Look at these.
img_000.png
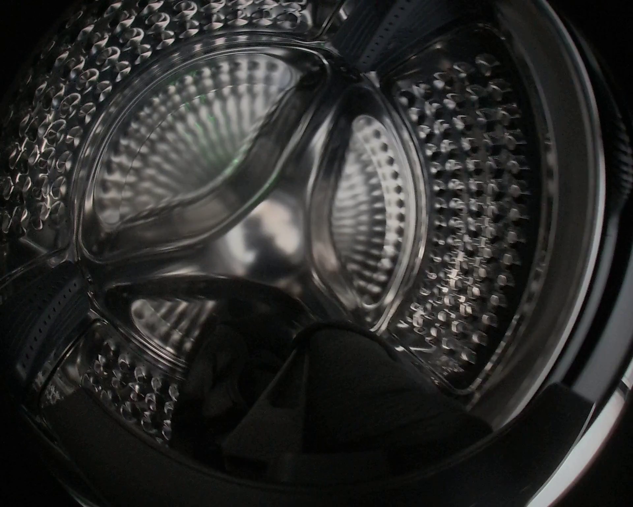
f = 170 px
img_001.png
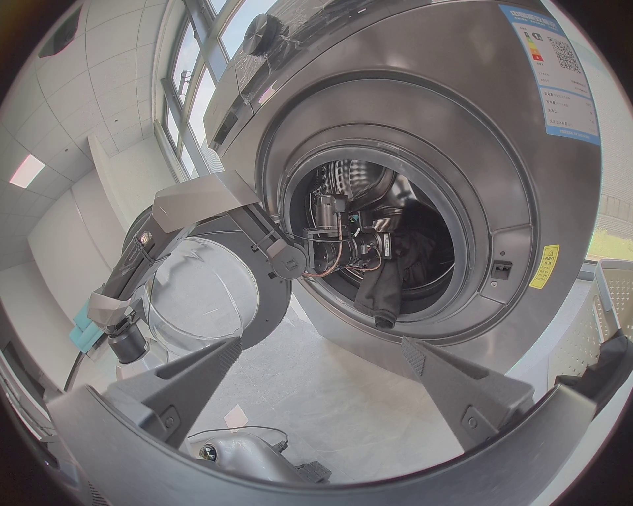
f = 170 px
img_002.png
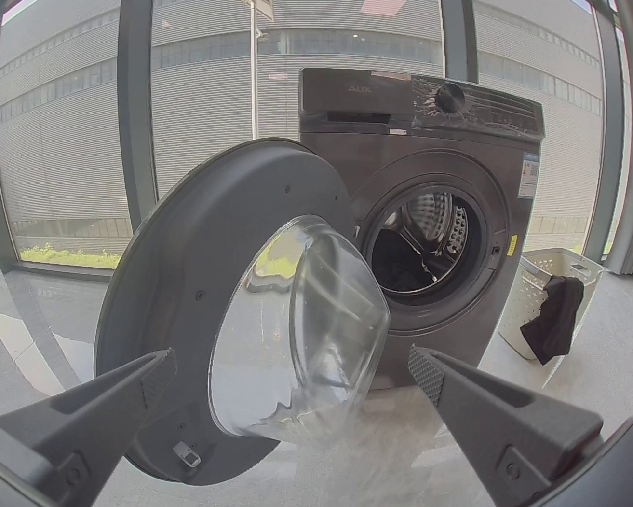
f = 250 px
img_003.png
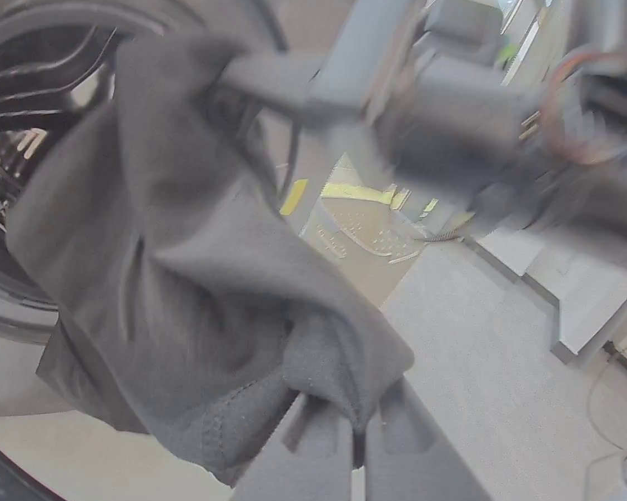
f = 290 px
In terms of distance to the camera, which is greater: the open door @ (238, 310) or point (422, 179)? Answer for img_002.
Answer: point (422, 179)
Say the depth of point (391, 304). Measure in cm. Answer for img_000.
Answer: around 28.4 cm
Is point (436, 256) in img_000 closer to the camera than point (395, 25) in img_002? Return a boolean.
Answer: true
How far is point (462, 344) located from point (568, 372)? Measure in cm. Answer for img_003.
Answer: around 86.9 cm
